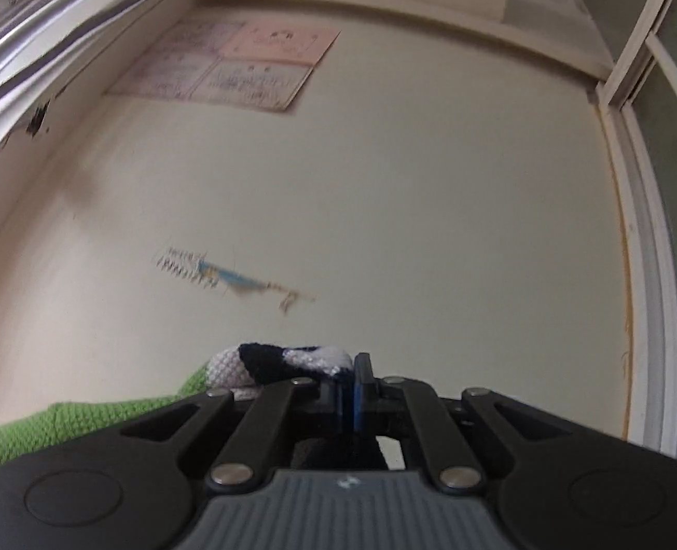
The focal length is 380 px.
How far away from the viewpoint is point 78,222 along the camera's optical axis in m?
0.684

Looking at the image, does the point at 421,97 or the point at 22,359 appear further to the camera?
the point at 421,97

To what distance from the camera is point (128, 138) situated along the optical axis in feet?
2.568

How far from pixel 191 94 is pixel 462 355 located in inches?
32.78

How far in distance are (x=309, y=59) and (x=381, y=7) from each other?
0.325 m

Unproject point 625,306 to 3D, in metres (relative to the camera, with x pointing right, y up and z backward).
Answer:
(0.541, -0.062, -0.586)

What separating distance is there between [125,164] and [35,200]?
27.1 centimetres

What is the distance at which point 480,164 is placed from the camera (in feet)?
2.387

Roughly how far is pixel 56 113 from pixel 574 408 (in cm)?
123.0

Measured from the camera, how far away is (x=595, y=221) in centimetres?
67.2

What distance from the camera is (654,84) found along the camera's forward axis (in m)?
0.665

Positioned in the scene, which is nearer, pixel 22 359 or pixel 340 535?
pixel 340 535

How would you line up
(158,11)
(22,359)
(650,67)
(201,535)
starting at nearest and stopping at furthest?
1. (201,535)
2. (22,359)
3. (650,67)
4. (158,11)

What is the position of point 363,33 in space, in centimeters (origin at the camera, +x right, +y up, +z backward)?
(7.0, 68.8, -95.6)

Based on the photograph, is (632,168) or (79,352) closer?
(79,352)

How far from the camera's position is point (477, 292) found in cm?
60.4

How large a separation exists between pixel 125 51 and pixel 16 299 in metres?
0.721

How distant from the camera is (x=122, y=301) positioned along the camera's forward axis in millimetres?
607

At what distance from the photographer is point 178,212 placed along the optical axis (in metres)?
0.679

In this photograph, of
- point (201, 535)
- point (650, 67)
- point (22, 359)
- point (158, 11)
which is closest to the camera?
point (201, 535)

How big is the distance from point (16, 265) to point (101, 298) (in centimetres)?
29.7

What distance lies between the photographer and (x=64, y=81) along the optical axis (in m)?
0.682

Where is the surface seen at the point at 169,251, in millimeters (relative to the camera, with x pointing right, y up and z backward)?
(-300, 40, -644)
